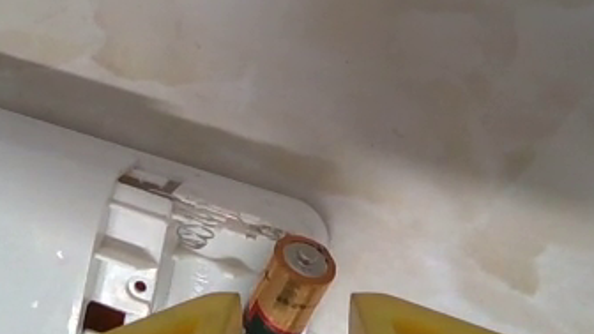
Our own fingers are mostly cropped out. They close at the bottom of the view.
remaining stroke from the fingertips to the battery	1.2 centimetres
